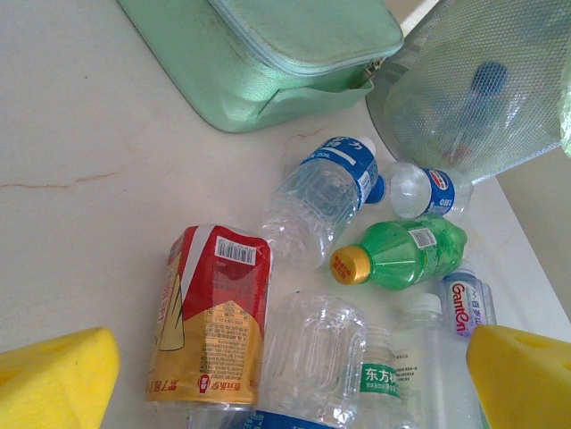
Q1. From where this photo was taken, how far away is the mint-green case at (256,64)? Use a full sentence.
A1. Along the camera's viewing axis, the mint-green case at (256,64) is 24.7 centimetres out.

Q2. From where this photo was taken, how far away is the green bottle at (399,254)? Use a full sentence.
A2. Along the camera's viewing axis, the green bottle at (399,254) is 28.5 centimetres out.

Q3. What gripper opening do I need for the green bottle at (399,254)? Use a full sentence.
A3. In reality, the green bottle at (399,254) is 5.7 centimetres wide.

